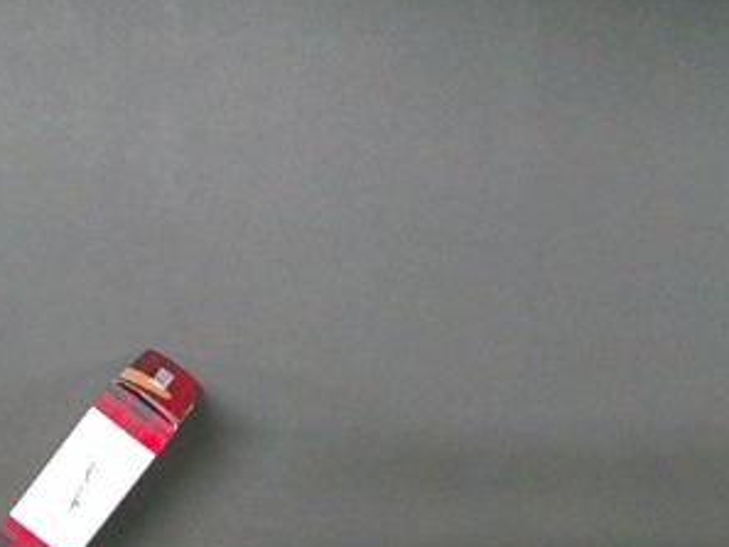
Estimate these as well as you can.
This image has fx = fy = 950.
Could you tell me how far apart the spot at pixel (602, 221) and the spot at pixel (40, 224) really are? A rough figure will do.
about 0.33 m
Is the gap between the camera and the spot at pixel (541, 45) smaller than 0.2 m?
no
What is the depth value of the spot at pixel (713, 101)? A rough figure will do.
about 0.56 m
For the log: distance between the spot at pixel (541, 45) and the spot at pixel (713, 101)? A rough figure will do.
about 0.10 m
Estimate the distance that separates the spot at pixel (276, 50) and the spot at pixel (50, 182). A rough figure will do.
about 0.15 m
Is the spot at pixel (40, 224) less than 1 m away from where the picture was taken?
yes
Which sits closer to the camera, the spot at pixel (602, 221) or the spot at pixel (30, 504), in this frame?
the spot at pixel (30, 504)
